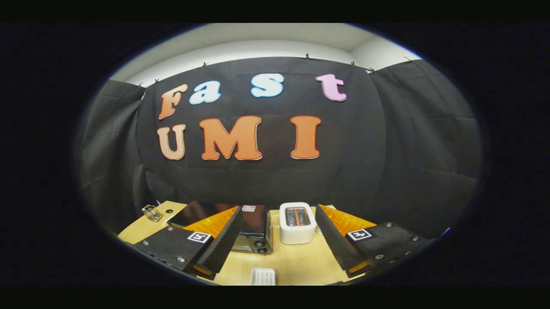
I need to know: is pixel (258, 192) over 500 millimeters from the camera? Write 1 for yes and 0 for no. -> 1
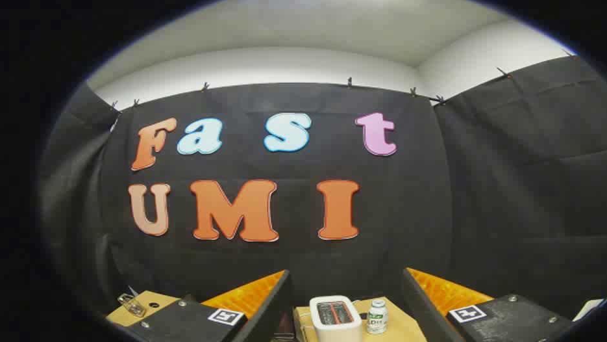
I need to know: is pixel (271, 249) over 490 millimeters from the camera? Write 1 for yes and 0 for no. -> 1
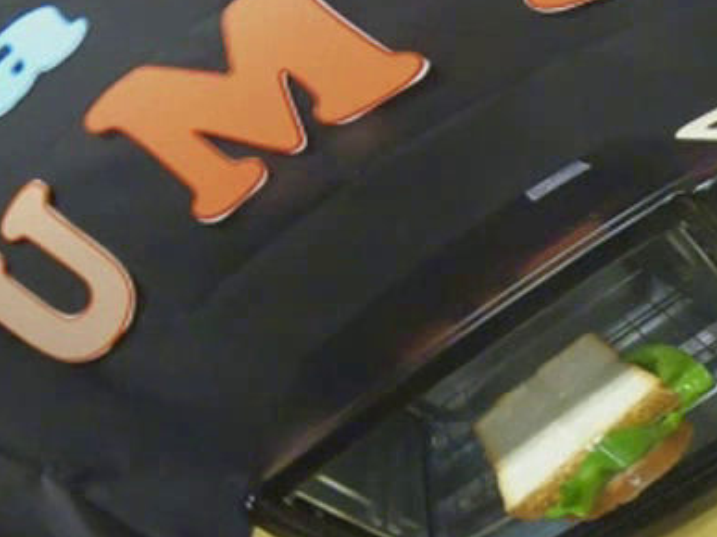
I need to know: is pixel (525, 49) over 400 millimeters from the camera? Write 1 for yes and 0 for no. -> 1
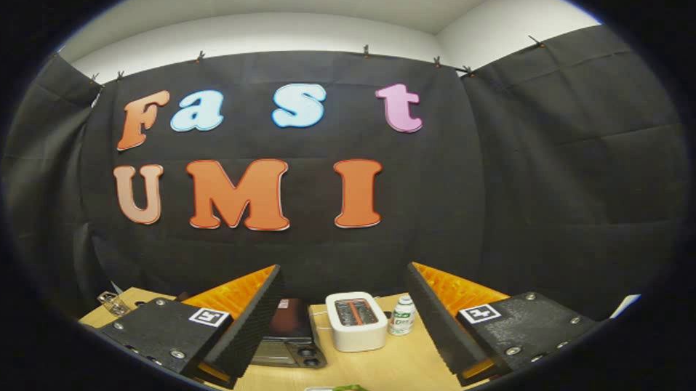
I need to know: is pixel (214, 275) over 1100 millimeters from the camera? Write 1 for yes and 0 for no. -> 0
